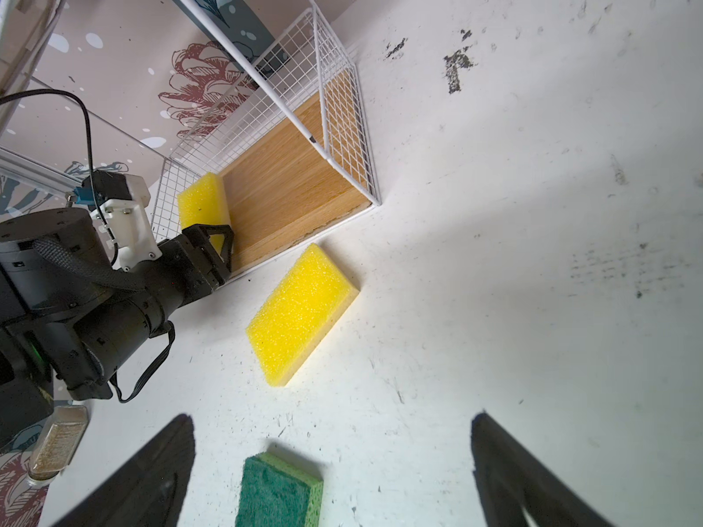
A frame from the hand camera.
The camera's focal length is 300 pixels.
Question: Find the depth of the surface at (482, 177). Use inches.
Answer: 9.2 inches, roughly.

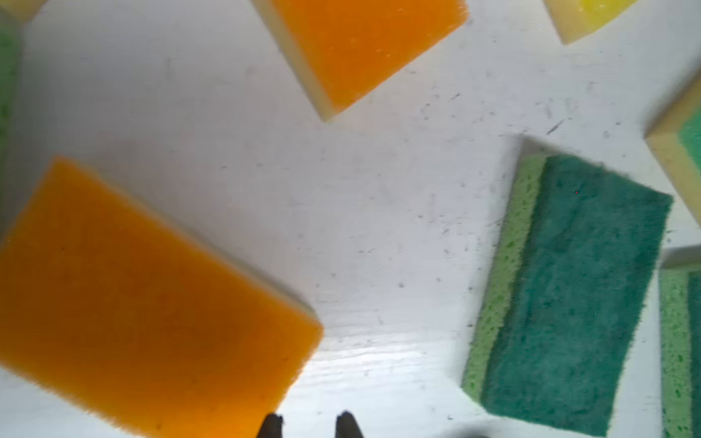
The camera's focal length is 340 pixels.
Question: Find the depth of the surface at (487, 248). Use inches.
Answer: 7.1 inches, roughly.

